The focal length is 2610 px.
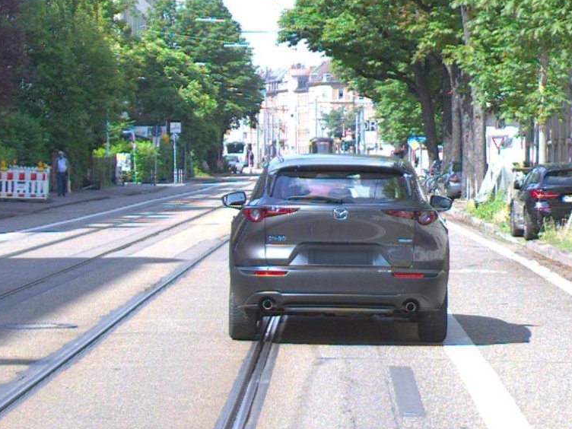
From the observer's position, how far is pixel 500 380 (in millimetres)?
17650

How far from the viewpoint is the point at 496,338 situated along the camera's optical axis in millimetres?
21804

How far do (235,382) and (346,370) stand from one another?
1.40 meters

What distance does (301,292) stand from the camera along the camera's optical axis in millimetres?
20253

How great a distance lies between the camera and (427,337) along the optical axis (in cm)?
2173

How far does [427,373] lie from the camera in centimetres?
1799

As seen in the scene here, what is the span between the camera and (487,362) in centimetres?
1913

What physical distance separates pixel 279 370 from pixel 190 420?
13.6ft

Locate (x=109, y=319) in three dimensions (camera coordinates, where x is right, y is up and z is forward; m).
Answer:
(-1.60, -0.94, 23.69)

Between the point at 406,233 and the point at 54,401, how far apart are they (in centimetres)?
492

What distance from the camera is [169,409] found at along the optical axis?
1543 centimetres

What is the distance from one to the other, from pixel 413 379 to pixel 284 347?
2.85 meters

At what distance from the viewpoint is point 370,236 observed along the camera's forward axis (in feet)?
66.1

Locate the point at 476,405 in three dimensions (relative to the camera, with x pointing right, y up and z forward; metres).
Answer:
(1.17, -1.16, 15.99)

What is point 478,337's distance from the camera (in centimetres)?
2167

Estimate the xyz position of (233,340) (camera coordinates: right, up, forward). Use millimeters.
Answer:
(-422, -1002, 20899)

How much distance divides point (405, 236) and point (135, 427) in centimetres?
610
